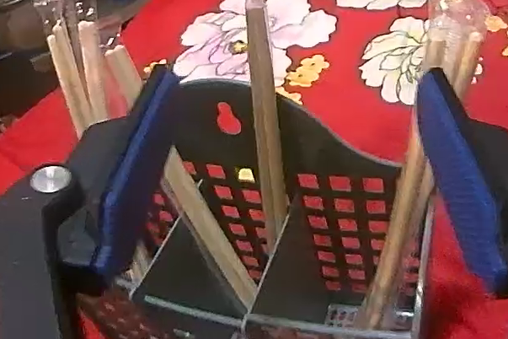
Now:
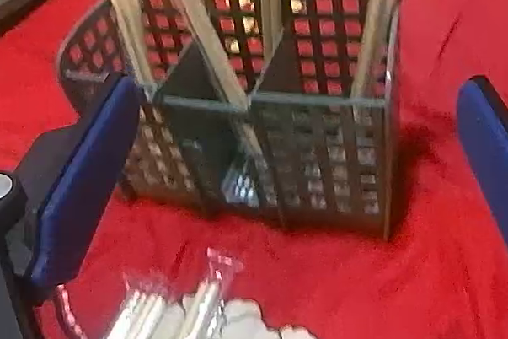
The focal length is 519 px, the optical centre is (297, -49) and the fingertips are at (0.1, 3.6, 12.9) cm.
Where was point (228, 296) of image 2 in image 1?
out of view
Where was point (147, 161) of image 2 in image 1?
[138, 332]
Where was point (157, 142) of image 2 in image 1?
[145, 325]
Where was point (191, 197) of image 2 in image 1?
out of view
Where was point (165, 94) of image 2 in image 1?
[147, 293]
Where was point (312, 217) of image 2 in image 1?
out of view
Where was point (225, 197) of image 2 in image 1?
out of view
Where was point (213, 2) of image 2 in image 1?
[204, 171]
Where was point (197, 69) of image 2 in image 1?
[188, 250]
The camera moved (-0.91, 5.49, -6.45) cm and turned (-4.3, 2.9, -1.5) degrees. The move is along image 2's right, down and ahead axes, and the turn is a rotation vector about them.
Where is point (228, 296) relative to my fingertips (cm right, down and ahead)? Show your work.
Same point in image 1: out of view, so can't triangulate
Depth ≈ 22.8 cm
Right of the camera ≈ -3.6 cm
Down from the camera ≈ 18.2 cm
From the fingertips = (right, down, depth) - fingertips = (-3.6, 18.2, 22.8) - (0.1, 3.6, 12.9) = (-3.7, 14.6, 9.9) cm
Between the fingers? no
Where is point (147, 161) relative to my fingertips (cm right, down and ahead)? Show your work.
Same point in image 1: (138, 332)
Lens distortion: too large to triangulate
Depth ≈ 27.8 cm
Right of the camera ≈ -8.8 cm
Down from the camera ≈ 12.4 cm
From the fingertips = (right, down, depth) - fingertips = (-8.8, 12.4, 27.8) - (0.1, 3.6, 12.9) = (-8.9, 8.8, 14.9) cm
Between the fingers? no
